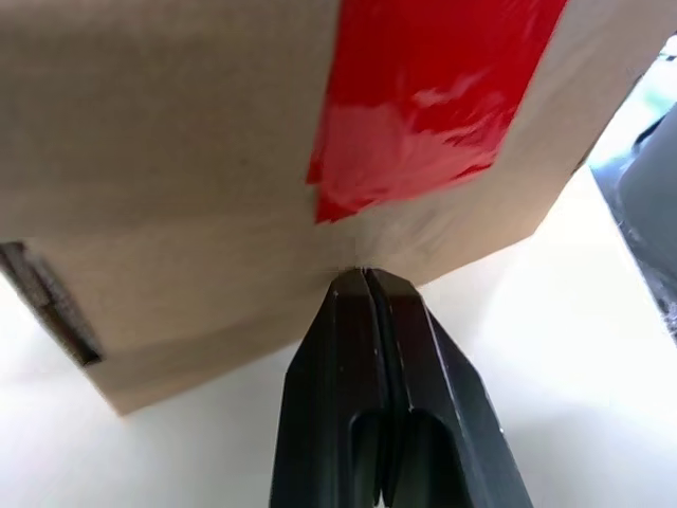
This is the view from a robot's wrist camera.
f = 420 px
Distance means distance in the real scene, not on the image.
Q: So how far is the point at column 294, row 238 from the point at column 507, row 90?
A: 4.3cm
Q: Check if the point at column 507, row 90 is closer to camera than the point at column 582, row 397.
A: yes
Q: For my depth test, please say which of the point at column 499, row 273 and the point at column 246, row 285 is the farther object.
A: the point at column 499, row 273
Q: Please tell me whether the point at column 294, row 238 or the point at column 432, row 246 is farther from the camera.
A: the point at column 432, row 246
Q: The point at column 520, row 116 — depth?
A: 7.5cm
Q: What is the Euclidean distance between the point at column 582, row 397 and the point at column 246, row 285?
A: 9.7cm
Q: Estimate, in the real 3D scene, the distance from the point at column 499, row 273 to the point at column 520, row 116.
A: 7.0cm
